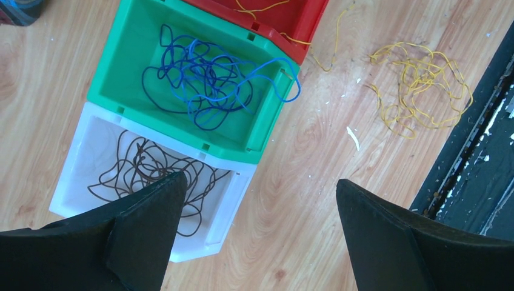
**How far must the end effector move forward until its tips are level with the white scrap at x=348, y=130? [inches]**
I'd say 5.9 in.

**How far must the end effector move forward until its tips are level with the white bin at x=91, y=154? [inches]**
I'd say 3.4 in.

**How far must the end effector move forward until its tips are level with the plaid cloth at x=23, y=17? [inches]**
I'd say 8.7 in.

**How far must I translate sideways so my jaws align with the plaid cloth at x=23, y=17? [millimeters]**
279 mm left, more or less.

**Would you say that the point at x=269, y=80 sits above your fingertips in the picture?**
Yes.

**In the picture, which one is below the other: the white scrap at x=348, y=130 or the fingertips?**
In the picture, the fingertips are below the white scrap at x=348, y=130.

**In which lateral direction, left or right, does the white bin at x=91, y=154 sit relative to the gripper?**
Left for the white bin at x=91, y=154.

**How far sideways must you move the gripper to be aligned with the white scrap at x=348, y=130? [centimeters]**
Close to 10.8 cm right.

